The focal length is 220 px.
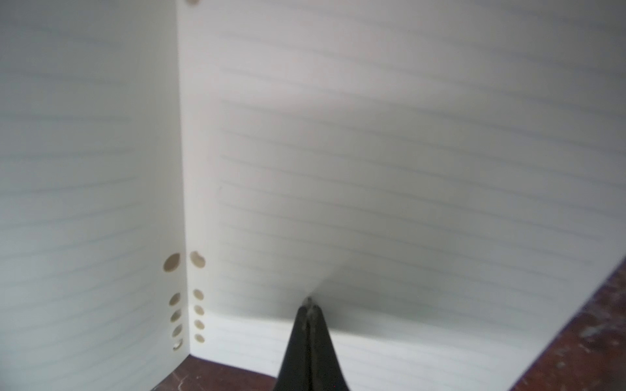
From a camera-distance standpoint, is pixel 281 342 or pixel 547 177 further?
pixel 281 342

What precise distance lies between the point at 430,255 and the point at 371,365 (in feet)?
0.21

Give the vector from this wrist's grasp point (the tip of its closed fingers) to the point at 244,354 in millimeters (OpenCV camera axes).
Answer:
(-34, 29, 20)

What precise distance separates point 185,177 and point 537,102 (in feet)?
0.37

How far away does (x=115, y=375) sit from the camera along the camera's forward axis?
0.280 feet

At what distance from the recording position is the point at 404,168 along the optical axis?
7.1 centimetres

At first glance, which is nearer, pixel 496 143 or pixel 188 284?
pixel 496 143

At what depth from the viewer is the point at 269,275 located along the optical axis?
94mm

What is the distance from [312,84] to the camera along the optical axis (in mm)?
65

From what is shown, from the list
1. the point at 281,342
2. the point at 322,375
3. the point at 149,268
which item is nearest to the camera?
the point at 322,375

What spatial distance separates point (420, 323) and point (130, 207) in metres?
0.12

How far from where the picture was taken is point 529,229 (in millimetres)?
74

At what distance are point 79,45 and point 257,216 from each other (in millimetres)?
63

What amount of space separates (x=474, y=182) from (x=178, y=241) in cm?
11.0

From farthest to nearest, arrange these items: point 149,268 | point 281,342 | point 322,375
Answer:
point 281,342, point 149,268, point 322,375

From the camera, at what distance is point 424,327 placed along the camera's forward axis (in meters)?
0.09

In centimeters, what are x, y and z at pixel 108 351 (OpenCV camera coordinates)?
(-7.3, 5.4, 8.0)

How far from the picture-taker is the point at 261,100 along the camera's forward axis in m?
0.07

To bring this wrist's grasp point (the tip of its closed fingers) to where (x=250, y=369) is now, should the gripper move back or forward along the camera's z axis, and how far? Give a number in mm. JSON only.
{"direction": "forward", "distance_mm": 24}

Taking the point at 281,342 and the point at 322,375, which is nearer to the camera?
the point at 322,375

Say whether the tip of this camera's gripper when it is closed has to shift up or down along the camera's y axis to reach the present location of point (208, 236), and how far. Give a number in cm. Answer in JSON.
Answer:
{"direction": "up", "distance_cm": 3.4}

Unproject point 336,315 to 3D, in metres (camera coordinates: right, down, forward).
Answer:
(0.013, 0.051, 0.098)

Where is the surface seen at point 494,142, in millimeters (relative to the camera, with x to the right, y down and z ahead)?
(56, -14, 66)

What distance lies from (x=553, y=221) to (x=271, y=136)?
96mm

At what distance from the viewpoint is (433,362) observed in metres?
0.10

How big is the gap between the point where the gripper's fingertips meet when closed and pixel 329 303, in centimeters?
1.0

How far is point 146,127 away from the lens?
0.217 feet
